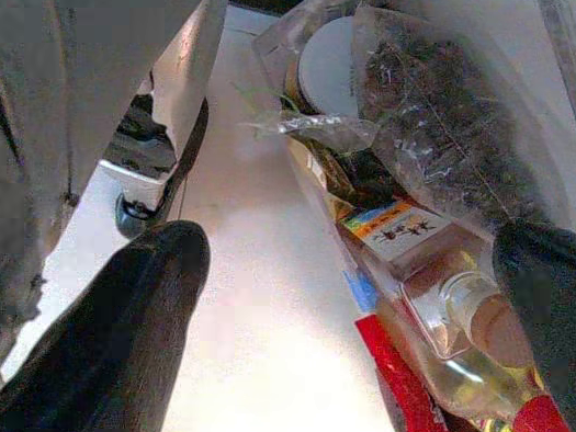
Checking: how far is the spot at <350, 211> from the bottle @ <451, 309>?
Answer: 12.5 cm
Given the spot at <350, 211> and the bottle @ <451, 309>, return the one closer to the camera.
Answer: the bottle @ <451, 309>
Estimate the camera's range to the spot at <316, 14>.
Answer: 37.2 cm
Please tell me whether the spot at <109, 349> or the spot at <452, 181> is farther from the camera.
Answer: the spot at <452, 181>
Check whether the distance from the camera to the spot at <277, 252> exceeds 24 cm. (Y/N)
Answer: Y
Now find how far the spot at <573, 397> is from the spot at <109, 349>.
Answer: 8.0 cm
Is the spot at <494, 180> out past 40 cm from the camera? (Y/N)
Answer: N
